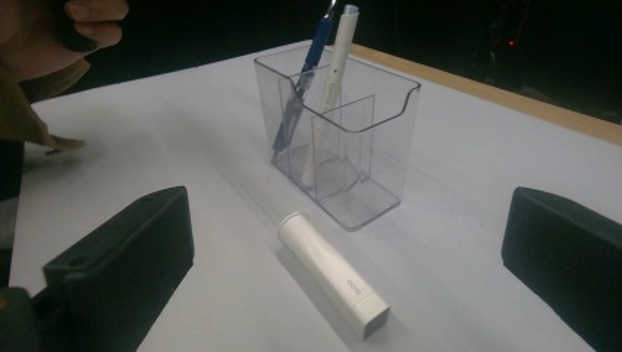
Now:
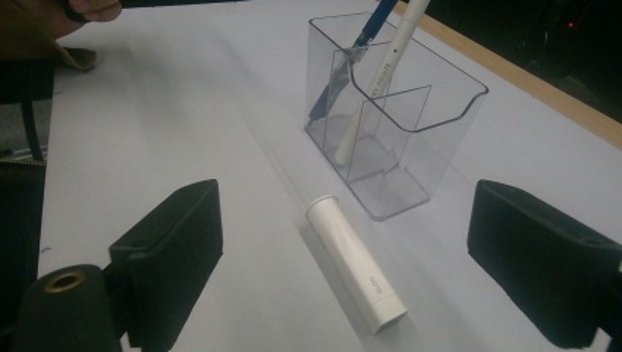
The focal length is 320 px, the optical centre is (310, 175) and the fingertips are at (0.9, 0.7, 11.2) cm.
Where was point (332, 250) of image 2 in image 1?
[307, 262]
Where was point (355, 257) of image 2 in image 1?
[330, 264]
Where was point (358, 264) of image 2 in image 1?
[334, 271]
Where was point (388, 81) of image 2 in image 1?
[334, 98]
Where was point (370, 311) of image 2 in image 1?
[352, 314]
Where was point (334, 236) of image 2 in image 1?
[307, 249]
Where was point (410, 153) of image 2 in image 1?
[369, 162]
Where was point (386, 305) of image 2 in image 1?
[367, 305]
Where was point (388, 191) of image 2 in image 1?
[356, 201]
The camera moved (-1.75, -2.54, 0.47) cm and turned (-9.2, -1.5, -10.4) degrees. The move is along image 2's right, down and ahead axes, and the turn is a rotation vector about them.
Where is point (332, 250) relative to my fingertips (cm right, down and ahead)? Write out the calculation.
Same point in image 1: (307, 262)
Lens distortion: small
Without the rotation = (307, 262) rotated by (9.2, 1.5, 10.4) degrees = (305, 208)
Shift in y = 208 − 250 = -42 px
Pixels from centre = 208 − 175 = 33 px
Depth = (focal length × move down − pixels from centre × move ahead) / shift = (320 × (-2.54) − 33 × 0.47) / (-42) = (-812.8 − 15.51) / (-42) = -828.31 / (-42) = 19.7 cm
Right of the camera = (x − centre x) × depth / focal length = (332 − 310) × 19.7 / 320 = 1.4 cm
Down from the camera = (y − centre y) × depth / focal length = (250 − 175) × 19.7 / 320 = 4.6 cm
From the fingertips = (right, down, depth) − fingertips = (1.4, 4.6, 19.7) − (0.9, 0.7, 11.2) = (0.5, 3.9, 8.5) cm
If I closed now, would that point be between the fingertips? no
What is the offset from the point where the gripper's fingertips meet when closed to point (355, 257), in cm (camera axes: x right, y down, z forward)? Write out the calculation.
Same point in image 1: (330, 264)
Lens distortion: small
Without the rotation = (330, 264) rotated by (9.2, 1.5, 10.4) degrees = (326, 214)
Shift in y = 214 − 257 = -43 px
Pixels from centre = 214 − 175 = 39 px
Depth = (focal length × move down − pixels from centre × move ahead) / shift = (320 × (-2.54) − 39 × 0.47) / (-43) = (-812.8 − 18.33) / (-43) = -831.13 / (-43) = 19.3 cm
Right of the camera = (x − centre x) × depth / focal length = (355 − 310) × 19.3 / 320 = 2.7 cm
Down from the camera = (y − centre y) × depth / focal length = (257 − 175) × 19.3 / 320 = 4.9 cm
From the fingertips = (right, down, depth) − fingertips = (2.7, 4.9, 19.3) − (0.9, 0.7, 11.2) = (1.8, 4.2, 8.1) cm
If I closed now, would that point be between the fingertips? no
